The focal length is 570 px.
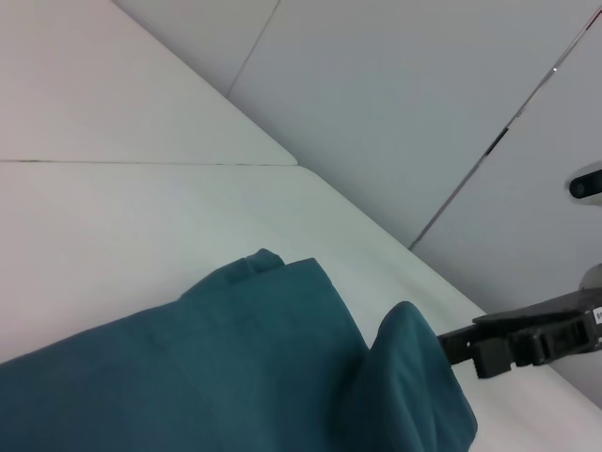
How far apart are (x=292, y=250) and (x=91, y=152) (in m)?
0.207

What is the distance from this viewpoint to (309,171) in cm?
84.1

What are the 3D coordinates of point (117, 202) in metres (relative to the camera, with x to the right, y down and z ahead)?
(-0.142, -0.021, 0.460)

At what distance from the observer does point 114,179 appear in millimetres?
490

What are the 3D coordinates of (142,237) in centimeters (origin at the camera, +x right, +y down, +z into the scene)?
(-11.6, 0.6, 43.9)

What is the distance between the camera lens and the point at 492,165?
75.4 centimetres

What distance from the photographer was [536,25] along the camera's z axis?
70.9cm

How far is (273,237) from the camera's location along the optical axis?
573 millimetres

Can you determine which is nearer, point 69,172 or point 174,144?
point 69,172

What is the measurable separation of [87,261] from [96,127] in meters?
0.220

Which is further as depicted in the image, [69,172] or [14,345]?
[69,172]

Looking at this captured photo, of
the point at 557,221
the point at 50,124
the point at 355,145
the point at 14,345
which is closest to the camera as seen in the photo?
the point at 14,345

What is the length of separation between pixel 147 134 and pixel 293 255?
0.676ft

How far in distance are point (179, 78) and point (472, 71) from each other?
41.6 centimetres

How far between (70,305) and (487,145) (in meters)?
0.588

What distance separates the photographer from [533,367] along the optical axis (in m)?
0.679

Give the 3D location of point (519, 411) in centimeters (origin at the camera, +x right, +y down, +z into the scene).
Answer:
(21.6, 17.6, 55.7)

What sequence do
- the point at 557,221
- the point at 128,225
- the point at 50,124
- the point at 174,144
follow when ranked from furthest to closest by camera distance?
the point at 557,221
the point at 174,144
the point at 50,124
the point at 128,225

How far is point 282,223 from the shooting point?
2.019 feet

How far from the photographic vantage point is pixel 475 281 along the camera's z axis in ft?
2.565

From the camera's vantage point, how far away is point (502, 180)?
750 mm

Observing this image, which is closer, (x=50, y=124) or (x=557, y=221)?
(x=50, y=124)

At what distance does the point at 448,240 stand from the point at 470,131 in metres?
0.150
